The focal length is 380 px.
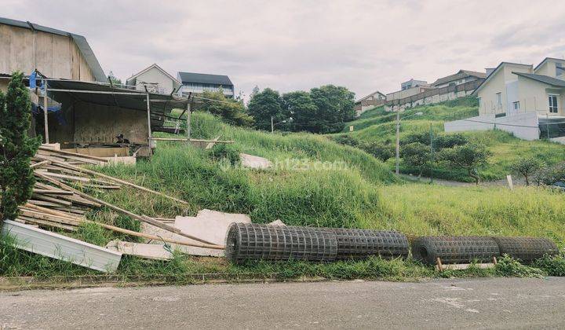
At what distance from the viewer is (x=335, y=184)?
9492 millimetres

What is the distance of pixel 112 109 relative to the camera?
14.8 metres

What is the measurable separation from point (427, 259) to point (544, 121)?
32.9 meters

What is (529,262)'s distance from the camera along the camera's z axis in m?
8.03

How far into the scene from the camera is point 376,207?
9555 millimetres

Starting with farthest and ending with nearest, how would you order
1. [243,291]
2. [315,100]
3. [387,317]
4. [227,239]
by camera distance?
[315,100] → [227,239] → [243,291] → [387,317]

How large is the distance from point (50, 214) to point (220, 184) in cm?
395

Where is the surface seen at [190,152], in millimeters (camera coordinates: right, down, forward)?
(-2738, -384, 11289)

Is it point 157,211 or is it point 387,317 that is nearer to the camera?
point 387,317

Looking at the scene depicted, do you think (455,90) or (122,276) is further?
(455,90)

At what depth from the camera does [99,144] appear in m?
14.1

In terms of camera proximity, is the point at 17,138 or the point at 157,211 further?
the point at 157,211

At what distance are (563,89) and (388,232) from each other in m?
36.2

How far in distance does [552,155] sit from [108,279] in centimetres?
3130

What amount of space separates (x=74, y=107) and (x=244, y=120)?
63.6ft

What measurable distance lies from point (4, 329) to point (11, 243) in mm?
2065

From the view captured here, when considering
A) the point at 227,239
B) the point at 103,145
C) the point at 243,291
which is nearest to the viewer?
the point at 243,291

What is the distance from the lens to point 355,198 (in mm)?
9336

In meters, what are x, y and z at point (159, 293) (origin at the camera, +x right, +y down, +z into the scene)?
(-1.61, 1.68, 4.99)

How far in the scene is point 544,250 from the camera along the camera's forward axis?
8125 millimetres

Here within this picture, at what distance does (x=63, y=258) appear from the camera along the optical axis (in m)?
5.35

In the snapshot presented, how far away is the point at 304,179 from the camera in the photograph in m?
9.56

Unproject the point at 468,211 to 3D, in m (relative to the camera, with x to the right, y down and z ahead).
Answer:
(5.33, 1.34, 10.91)
